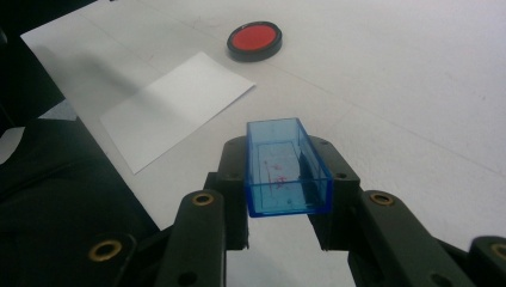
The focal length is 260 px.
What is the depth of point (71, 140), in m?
0.33
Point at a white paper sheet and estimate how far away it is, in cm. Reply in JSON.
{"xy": [156, 117], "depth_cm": 28.1}
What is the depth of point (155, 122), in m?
0.28
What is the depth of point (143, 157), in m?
0.25
